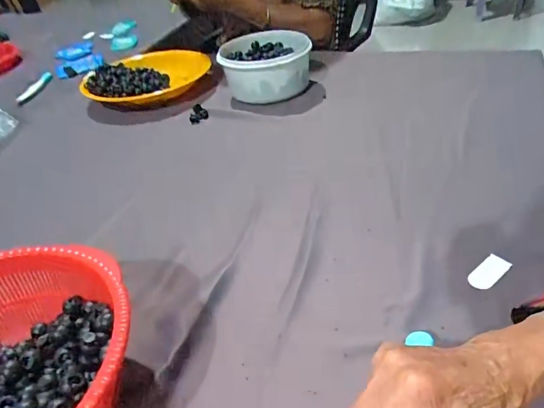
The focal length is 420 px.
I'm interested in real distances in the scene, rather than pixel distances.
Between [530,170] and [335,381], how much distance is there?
1003 mm

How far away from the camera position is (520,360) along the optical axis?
227mm

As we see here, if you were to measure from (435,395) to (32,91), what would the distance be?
1.052 metres

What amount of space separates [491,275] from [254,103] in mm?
519

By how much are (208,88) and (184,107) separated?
0.182 feet

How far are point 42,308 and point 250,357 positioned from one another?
0.199 metres

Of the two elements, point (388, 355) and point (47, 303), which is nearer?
point (388, 355)

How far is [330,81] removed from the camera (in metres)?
0.805

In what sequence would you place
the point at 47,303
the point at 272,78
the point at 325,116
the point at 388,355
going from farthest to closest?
the point at 325,116, the point at 272,78, the point at 47,303, the point at 388,355

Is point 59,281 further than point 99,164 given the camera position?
No

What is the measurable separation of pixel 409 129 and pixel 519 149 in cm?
36.6

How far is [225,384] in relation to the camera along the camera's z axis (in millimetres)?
339

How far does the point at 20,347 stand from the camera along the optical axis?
1.092ft

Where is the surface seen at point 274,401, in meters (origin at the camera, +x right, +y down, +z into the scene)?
(0.002, 0.160, 0.324)

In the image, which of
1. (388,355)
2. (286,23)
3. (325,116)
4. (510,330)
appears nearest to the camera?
(388,355)

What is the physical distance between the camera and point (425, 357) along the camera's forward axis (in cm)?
22.2

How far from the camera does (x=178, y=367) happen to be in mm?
355

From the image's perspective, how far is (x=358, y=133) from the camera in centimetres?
87.7

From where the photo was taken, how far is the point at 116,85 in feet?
2.664

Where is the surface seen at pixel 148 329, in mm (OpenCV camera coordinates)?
(-124, 127, 421)

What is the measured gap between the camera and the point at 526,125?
39.34 inches

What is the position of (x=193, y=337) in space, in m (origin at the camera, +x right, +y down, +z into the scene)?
(-0.071, 0.123, 0.378)

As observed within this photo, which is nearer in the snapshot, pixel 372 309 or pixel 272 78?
pixel 372 309
